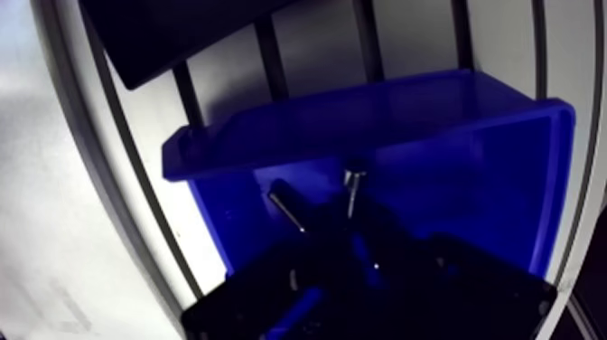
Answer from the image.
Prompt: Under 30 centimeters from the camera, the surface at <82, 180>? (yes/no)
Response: Yes

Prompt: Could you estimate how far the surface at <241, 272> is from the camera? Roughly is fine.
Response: Approx. 11 centimeters

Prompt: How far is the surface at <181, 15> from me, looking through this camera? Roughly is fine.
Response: Approx. 15 centimeters

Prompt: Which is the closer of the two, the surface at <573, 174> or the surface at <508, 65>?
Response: The surface at <508, 65>

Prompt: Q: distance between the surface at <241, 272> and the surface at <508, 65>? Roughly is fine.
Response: Approx. 17 centimeters

